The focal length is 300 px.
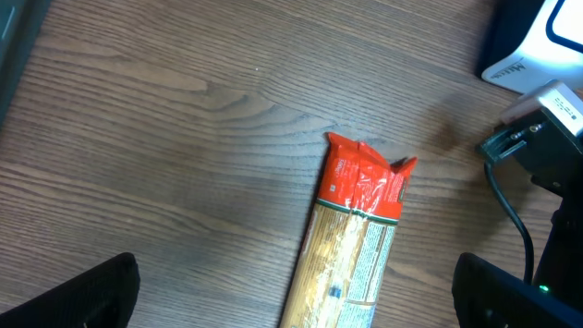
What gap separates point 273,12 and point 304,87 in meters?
0.080

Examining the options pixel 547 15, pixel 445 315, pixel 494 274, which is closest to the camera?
pixel 494 274

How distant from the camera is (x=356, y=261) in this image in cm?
27.3

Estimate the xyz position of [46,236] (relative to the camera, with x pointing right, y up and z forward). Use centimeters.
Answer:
(-22.5, -6.7, 27.2)

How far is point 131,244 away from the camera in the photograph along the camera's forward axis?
28.2 cm

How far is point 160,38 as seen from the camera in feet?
0.928

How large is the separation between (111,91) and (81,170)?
7.9 cm

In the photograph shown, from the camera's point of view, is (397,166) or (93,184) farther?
(397,166)

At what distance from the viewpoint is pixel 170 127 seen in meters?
0.285

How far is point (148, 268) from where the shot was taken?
0.284m

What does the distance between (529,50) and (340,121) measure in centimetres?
17.8

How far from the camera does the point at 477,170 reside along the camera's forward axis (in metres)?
0.329

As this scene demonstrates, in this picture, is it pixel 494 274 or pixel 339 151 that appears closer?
pixel 494 274

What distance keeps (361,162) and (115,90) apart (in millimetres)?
239

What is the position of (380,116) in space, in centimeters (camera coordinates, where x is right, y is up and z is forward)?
(9.3, 4.9, 31.3)

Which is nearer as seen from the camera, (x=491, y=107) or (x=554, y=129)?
(x=554, y=129)

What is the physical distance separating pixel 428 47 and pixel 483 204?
0.601ft

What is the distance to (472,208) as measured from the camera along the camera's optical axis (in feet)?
1.080

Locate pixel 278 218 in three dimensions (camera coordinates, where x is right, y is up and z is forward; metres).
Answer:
(-0.013, -0.054, 0.300)

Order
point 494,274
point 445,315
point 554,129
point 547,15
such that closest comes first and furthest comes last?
point 494,274
point 554,129
point 547,15
point 445,315

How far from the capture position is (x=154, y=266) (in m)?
0.285

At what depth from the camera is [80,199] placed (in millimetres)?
275
